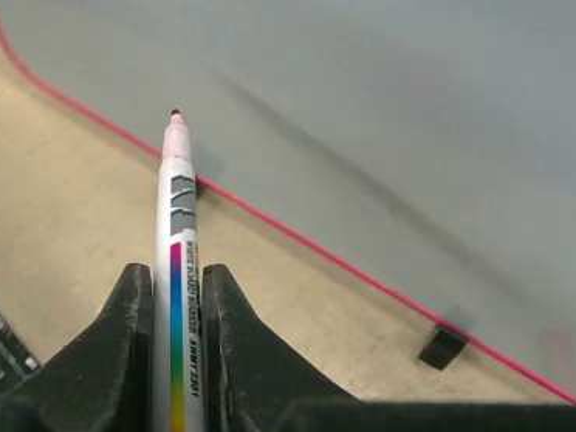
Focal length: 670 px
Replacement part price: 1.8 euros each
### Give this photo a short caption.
Gripper holding a whiteboard marker near a red-edged grey surface

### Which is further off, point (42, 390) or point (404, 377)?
Point (404, 377).

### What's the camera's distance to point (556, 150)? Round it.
0.19 metres.

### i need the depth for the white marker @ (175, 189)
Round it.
0.17 metres.

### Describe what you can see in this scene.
A black gripper holds a white whiteboard marker with its dark tip pointing away. Behind it is a smooth grey surface with a red edge, next to a beige surface. A small black block sits at the red edge on the right.

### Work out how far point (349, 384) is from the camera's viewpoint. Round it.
0.35 metres.

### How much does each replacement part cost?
Each replacement part costs 1.8 euros.

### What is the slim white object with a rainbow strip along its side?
A whiteboard marker

